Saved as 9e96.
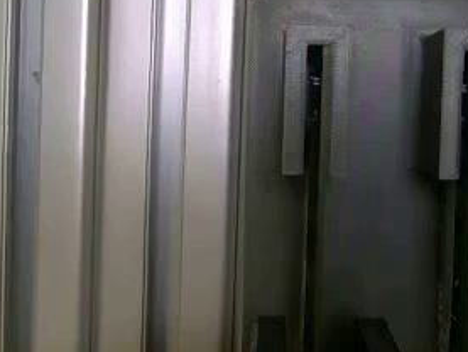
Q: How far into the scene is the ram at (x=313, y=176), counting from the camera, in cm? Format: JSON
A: {"estimate_cm": 16.9}
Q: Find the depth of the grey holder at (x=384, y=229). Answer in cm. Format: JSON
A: {"estimate_cm": 17.4}
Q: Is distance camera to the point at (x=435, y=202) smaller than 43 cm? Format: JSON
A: {"estimate": true}
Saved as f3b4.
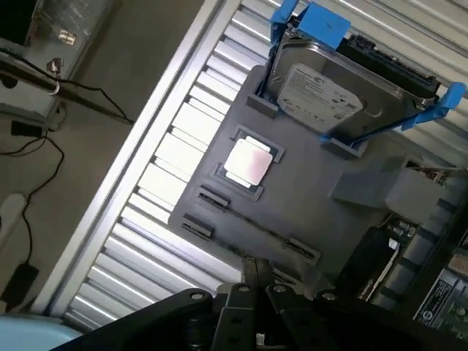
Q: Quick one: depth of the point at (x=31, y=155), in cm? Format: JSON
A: {"estimate_cm": 121.7}
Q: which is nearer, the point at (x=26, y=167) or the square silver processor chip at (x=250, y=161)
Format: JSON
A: {"estimate": "square silver processor chip at (x=250, y=161)"}
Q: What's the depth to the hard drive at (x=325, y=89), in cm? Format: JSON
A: {"estimate_cm": 21.1}
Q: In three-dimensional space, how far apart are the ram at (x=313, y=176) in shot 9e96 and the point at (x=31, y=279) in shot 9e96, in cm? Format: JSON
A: {"estimate_cm": 8.5}
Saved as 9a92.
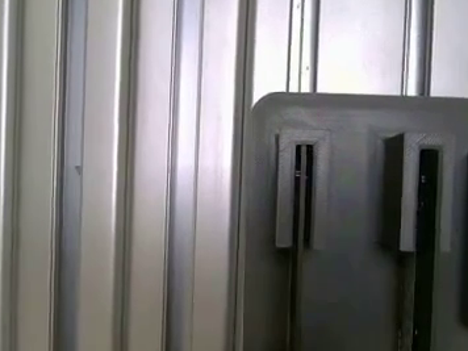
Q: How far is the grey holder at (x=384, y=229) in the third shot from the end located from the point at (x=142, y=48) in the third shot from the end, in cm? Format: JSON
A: {"estimate_cm": 8.2}
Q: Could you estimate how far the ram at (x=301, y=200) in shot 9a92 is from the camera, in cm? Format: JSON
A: {"estimate_cm": 15.0}
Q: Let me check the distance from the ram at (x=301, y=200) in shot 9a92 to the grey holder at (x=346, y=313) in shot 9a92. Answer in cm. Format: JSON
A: {"estimate_cm": 4.6}
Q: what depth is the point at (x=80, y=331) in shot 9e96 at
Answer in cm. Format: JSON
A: {"estimate_cm": 19.0}
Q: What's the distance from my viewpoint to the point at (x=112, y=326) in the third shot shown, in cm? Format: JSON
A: {"estimate_cm": 17.9}
